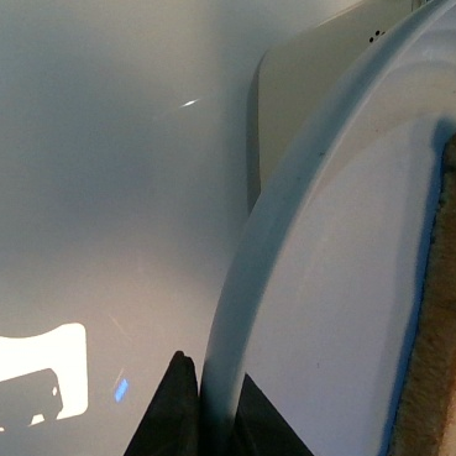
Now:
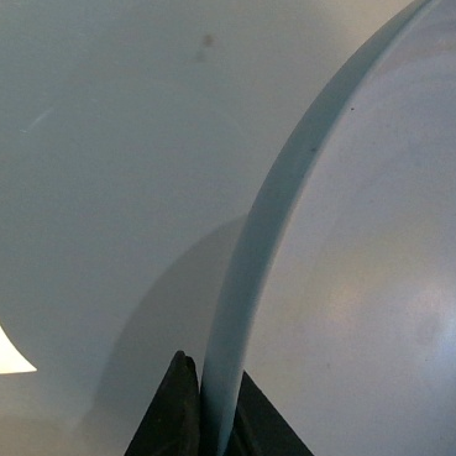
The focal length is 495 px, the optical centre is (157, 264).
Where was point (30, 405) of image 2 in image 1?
out of view
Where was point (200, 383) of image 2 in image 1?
on the gripper
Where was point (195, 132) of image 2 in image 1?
out of view
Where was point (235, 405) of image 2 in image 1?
on the gripper
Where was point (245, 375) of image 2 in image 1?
on the gripper
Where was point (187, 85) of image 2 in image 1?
out of view
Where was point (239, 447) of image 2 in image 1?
on the gripper
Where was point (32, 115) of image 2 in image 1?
out of view
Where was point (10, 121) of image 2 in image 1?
out of view
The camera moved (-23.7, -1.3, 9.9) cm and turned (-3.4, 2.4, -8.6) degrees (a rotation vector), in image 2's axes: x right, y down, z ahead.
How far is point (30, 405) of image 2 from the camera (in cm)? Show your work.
Match in image 1: out of view, so can't triangulate
Depth: about 16.8 cm
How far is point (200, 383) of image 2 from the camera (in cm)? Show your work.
Match in image 1: it moves with the camera, so can't triangulate
Depth: about 8.7 cm
